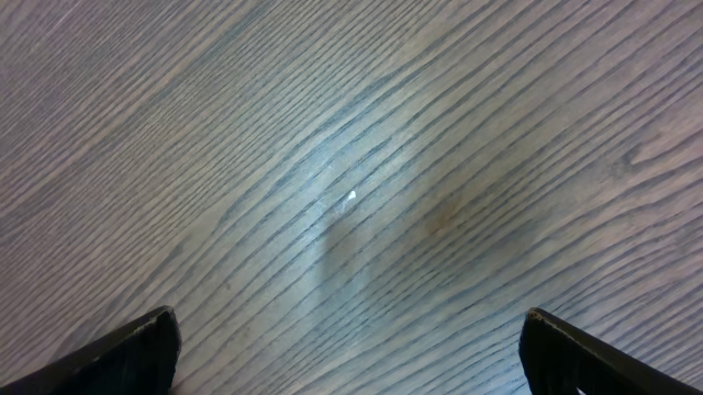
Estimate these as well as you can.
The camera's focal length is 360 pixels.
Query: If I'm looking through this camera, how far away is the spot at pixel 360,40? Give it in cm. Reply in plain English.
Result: About 21.1 centimeters.
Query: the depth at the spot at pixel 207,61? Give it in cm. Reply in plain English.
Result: Roughly 22.5 centimeters.
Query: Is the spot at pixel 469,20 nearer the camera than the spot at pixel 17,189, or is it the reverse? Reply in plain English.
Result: The spot at pixel 469,20 is closest.
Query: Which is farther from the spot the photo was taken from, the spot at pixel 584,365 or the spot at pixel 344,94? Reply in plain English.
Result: The spot at pixel 344,94, I'd say.
